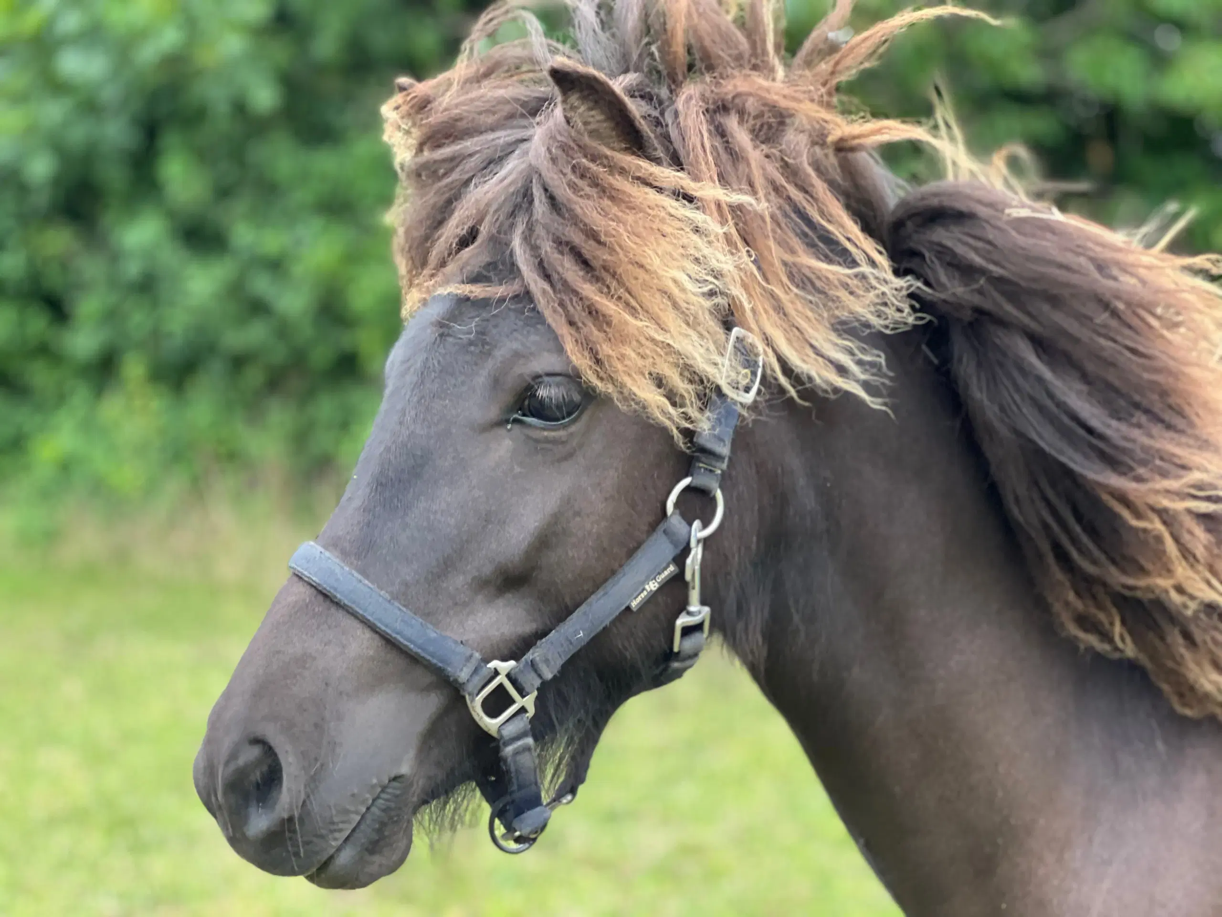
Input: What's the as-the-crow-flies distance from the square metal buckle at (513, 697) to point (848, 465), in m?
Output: 0.221 m
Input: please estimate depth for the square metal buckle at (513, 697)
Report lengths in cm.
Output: 75.4 cm
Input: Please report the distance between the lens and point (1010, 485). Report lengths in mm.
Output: 803 mm
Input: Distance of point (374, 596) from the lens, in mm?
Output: 730 mm
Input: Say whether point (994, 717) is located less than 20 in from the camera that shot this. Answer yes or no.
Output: no
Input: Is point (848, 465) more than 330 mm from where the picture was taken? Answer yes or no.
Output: yes
